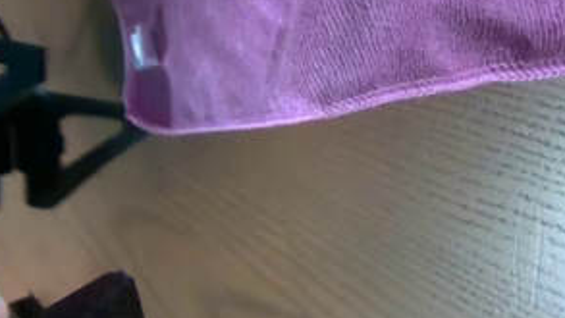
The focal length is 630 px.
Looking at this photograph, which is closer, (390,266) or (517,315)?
(517,315)

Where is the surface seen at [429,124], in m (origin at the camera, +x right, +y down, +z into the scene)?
(0.050, -0.012, 0.208)

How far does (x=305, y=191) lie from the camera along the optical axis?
0.902 feet

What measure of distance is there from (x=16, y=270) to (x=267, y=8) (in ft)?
1.81

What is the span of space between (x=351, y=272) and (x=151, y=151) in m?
0.17

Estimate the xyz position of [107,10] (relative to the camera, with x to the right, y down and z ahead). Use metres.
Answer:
(-0.103, -0.090, 0.393)

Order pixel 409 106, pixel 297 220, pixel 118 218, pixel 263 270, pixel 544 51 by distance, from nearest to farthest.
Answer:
1. pixel 544 51
2. pixel 409 106
3. pixel 297 220
4. pixel 263 270
5. pixel 118 218

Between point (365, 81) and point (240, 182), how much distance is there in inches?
4.40

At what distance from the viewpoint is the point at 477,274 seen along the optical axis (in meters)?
0.21

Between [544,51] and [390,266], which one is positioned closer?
[544,51]

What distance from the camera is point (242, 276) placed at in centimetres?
33.8

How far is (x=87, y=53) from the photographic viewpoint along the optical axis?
16.94 inches

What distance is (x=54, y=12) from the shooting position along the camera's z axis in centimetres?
46.1

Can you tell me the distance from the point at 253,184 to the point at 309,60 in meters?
0.08

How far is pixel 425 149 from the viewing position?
21.3cm

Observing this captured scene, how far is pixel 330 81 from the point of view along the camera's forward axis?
9.34 inches

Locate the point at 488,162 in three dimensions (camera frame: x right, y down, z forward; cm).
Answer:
(6.5, 0.2, 19.2)

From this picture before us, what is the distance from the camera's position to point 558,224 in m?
0.18

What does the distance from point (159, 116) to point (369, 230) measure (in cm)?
15.1

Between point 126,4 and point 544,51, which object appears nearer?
point 544,51

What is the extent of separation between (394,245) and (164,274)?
0.701ft

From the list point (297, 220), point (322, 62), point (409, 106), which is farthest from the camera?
point (297, 220)

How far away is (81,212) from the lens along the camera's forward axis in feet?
1.68
